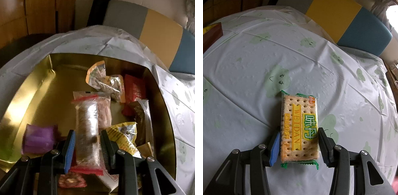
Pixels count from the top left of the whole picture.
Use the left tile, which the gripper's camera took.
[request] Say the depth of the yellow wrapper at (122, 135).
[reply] 12.8 centimetres
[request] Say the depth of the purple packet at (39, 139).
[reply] 11.7 centimetres
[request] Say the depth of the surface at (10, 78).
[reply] 22.4 centimetres
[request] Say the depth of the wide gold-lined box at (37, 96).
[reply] 19.9 centimetres
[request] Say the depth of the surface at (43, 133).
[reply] 12.6 centimetres
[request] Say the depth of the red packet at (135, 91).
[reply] 22.1 centimetres
